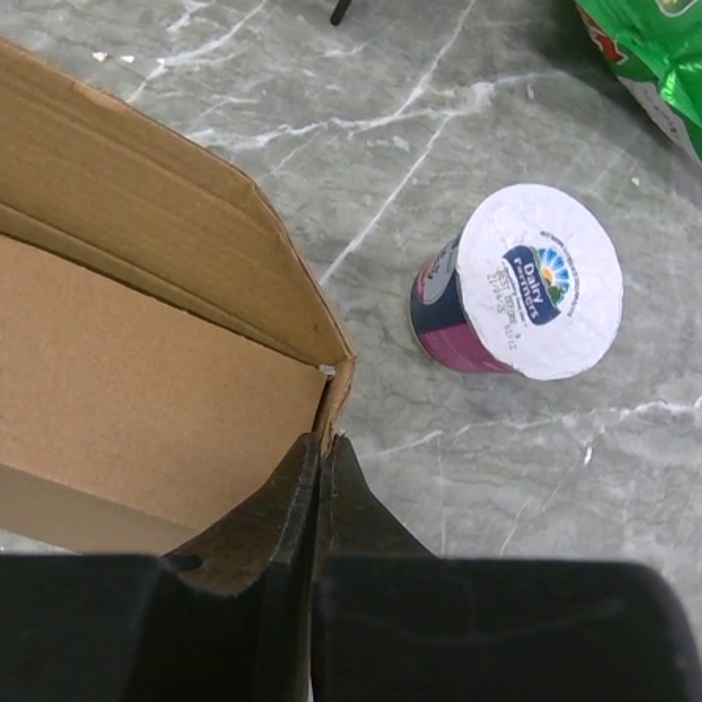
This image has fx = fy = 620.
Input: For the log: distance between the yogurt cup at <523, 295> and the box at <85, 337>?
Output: approx. 150 mm
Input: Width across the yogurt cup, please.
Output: approx. 78 mm
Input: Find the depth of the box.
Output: approx. 143 mm
